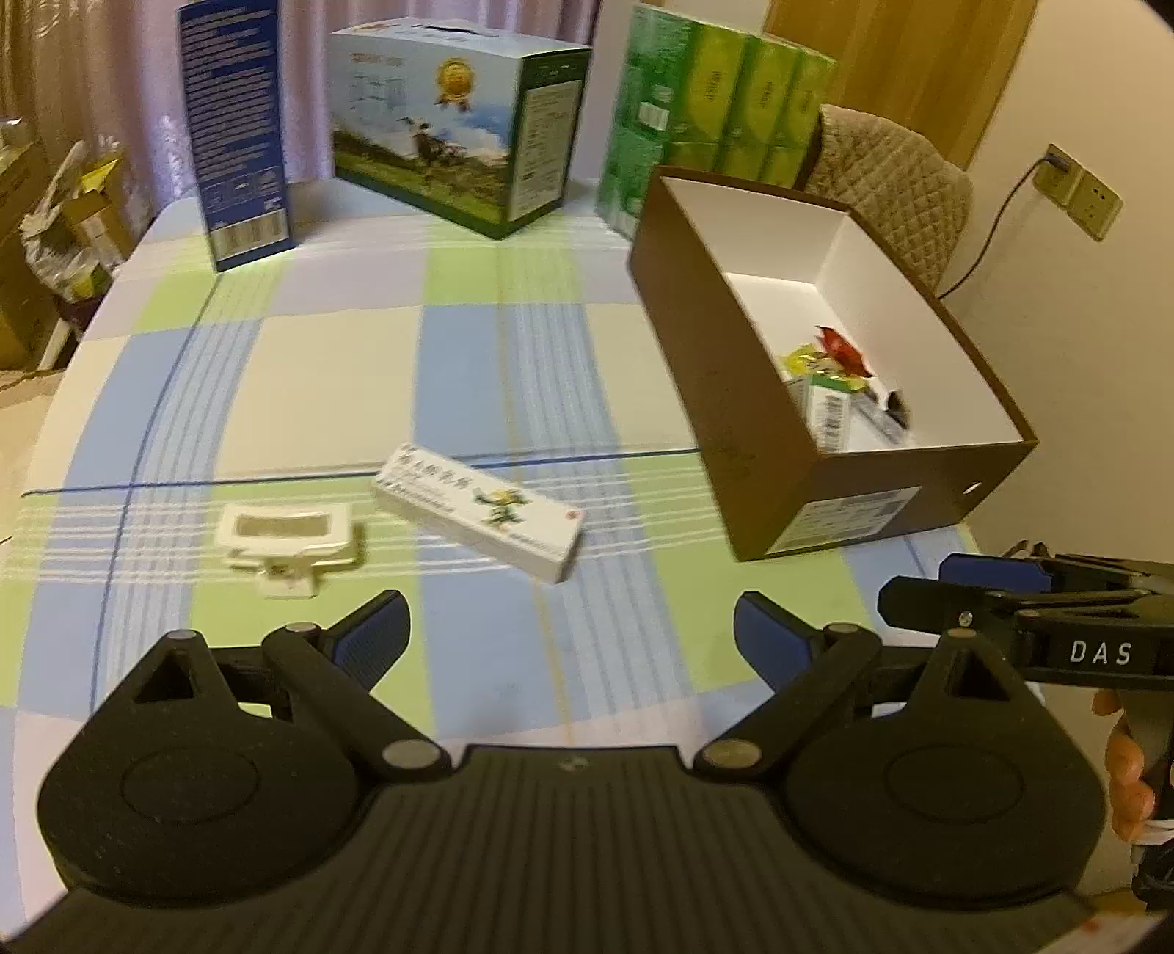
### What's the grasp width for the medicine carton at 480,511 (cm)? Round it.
5 cm

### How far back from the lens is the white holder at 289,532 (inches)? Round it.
11 in

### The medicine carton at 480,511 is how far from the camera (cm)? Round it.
32 cm

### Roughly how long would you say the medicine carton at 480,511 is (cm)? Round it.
13 cm

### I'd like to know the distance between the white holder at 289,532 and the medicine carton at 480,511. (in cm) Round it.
12 cm

